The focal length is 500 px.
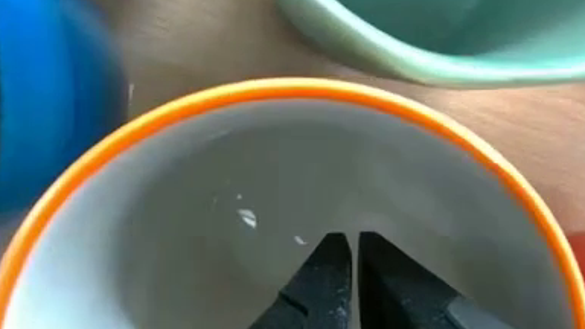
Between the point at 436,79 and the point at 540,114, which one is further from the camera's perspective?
the point at 540,114

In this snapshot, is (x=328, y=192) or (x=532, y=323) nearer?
(x=532, y=323)

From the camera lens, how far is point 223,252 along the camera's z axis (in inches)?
6.07

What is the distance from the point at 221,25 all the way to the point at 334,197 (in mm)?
68

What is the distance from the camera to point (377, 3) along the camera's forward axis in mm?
160

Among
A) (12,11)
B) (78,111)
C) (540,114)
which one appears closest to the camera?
(12,11)

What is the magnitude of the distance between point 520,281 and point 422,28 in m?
0.10

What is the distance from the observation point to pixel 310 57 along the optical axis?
0.17 metres

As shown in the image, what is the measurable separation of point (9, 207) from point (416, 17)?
131 millimetres

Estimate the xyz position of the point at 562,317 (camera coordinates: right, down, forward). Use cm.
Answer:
(4.5, 2.6, 8.0)

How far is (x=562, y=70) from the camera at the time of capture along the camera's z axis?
0.235ft

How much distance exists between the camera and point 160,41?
0.16 meters

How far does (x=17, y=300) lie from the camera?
0.252ft

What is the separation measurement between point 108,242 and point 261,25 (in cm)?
9.3

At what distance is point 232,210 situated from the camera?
15.2cm

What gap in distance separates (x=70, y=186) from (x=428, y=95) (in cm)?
12.6

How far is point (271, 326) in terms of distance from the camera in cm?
6.5

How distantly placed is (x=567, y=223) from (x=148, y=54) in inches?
6.21

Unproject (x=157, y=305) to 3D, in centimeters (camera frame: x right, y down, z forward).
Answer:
(-3.3, 3.5, 12.3)

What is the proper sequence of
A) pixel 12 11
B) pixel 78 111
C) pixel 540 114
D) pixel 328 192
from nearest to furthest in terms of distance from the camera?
pixel 12 11, pixel 78 111, pixel 328 192, pixel 540 114

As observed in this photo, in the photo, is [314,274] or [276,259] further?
[276,259]

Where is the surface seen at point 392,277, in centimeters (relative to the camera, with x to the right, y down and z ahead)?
(1.7, 1.9, 8.1)

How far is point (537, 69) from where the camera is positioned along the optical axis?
0.07 meters
